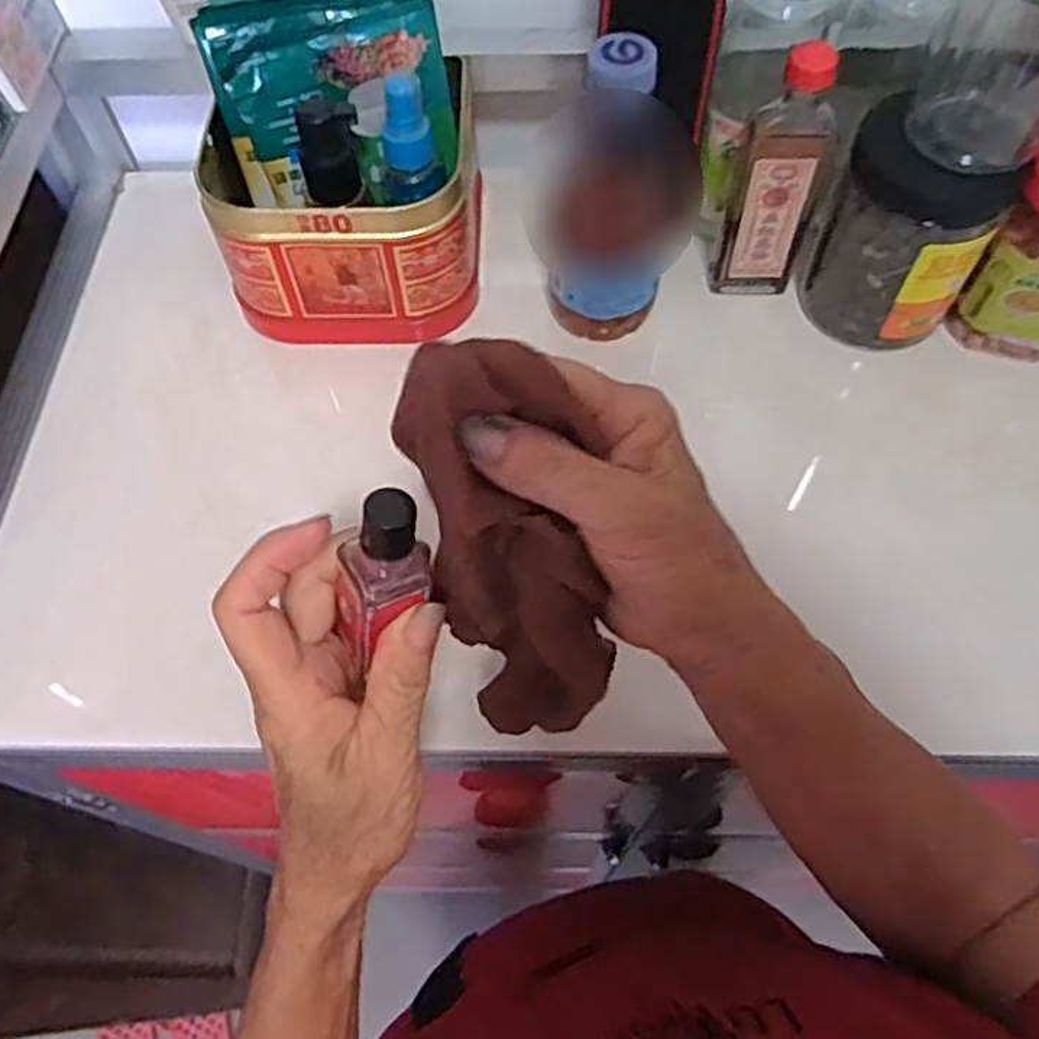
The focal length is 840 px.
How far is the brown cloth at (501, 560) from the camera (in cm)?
29.2
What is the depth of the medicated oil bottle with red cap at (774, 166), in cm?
45.5
